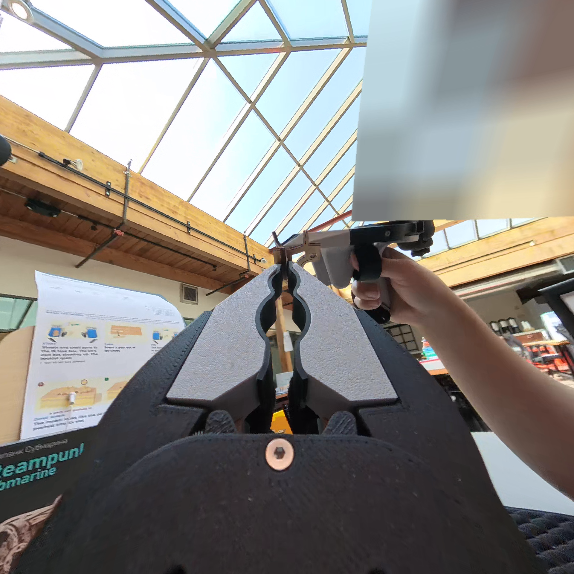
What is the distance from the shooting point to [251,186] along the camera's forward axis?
4.81m

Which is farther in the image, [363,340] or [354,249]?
[354,249]

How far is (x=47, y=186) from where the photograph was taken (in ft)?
8.19

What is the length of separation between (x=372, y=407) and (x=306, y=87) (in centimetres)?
554.0

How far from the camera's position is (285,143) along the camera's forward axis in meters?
4.75

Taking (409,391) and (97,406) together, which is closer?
(409,391)

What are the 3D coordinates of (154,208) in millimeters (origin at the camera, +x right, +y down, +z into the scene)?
(-1899, -1120, 3449)

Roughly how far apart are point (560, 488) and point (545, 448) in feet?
0.14

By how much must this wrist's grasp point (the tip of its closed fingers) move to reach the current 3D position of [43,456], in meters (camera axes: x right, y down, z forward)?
(-0.266, 0.200, 0.111)

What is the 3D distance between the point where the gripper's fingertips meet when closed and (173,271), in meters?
5.39

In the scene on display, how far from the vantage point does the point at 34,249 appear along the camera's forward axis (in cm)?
330.6

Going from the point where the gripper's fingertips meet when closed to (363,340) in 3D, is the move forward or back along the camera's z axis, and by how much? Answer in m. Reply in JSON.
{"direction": "back", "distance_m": 0.071}

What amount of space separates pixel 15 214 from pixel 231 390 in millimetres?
4737

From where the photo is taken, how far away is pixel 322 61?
4122 mm

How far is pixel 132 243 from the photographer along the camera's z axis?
4069mm

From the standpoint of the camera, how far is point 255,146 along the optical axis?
448.1 centimetres

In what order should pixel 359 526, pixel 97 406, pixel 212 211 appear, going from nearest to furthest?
1. pixel 359 526
2. pixel 97 406
3. pixel 212 211

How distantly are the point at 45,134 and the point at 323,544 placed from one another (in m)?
4.10

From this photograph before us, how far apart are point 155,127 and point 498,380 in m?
4.47

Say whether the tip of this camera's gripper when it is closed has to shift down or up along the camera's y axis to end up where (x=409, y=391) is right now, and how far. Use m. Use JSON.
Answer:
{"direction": "down", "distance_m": 0.043}

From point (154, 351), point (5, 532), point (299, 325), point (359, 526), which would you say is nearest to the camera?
point (359, 526)

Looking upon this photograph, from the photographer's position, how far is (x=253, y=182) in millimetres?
4775

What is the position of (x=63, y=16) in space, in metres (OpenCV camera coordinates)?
(-2.203, -2.663, 2.374)

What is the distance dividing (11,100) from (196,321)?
4250mm

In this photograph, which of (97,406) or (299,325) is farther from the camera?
(97,406)

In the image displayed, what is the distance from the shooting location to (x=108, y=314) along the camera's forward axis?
1.703 feet

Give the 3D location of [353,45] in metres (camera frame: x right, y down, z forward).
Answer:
(1.116, -4.075, 4.060)
